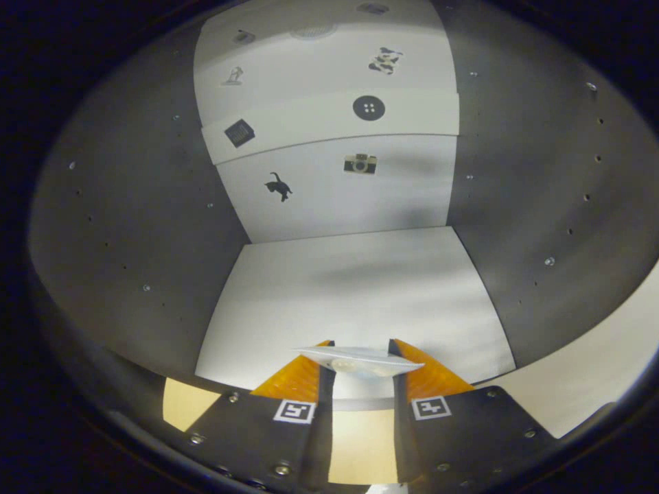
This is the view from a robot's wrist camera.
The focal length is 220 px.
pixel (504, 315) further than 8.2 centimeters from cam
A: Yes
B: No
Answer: A
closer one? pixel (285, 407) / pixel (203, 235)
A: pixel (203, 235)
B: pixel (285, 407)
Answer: B
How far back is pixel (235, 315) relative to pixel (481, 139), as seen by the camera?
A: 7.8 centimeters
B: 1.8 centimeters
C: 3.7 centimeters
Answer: A
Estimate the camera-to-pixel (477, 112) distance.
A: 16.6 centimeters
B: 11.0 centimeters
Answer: A
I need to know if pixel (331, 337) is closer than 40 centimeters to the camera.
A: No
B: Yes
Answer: B
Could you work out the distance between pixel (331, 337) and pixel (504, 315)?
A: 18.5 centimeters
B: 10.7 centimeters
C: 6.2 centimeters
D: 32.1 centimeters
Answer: A
